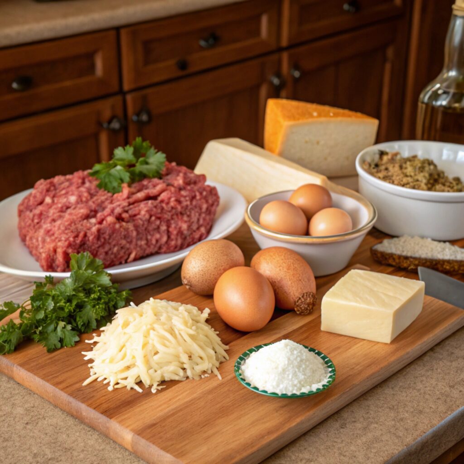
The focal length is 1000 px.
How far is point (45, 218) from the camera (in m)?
0.969
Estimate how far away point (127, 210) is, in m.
0.963
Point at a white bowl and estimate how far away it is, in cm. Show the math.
Location: (317, 246)
Endpoints: (250, 229), (365, 233)
Size in the image = √((365 − 250)² + (233 − 229)²) = 115 px
Physical size ≈ 10.9 cm
Distance from the camera = focal length × physical size / size in the image = 1000 × 10.9 / 115 = 94.8 cm
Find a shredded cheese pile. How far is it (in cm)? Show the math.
Location: (156, 345)
Endpoints: (84, 356), (218, 337)
Size in the image = √((218 − 84)² + (356 − 337)²) = 135 px
Physical size ≈ 10.9 cm
Distance from the camera = focal length × physical size / size in the image = 1000 × 10.9 / 135 = 80.7 cm
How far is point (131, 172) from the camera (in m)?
1.009
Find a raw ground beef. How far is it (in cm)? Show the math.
Location: (115, 217)
Endpoints: (19, 228), (216, 206)
Size in the image = √((216 − 19)² + (228 − 206)²) = 198 px
Physical size ≈ 19.3 cm
Distance from the camera = focal length × physical size / size in the image = 1000 × 19.3 / 198 = 97.5 cm
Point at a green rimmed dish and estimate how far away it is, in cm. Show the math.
Location: (285, 395)
Endpoints: (234, 370), (334, 375)
Size in the image = √((334 − 234)² + (375 − 370)²) = 100 px
Physical size ≈ 8.0 cm
Distance from the camera = focal length × physical size / size in the image = 1000 × 8.0 / 100 = 80.0 cm
